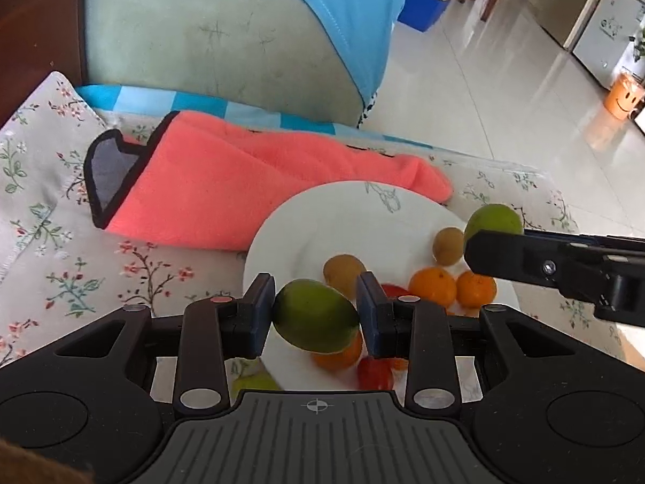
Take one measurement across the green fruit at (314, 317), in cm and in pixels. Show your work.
Physical span ~ 2.5 cm
Edges: (301, 349), (329, 286)
Span in pixels = sqrt((329 - 301)**2 + (349 - 286)**2) = 69 px
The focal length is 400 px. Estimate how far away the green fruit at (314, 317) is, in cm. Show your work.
Depth = focal length * physical span / span in pixels = 400 * 2.5 / 69 = 14.5 cm
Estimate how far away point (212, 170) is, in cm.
27.6
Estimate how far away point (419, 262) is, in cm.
29.2
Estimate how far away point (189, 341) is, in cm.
8.1
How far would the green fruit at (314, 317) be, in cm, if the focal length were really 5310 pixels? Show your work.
Depth = focal length * physical span / span in pixels = 5310 * 2.5 / 69 = 192.4 cm
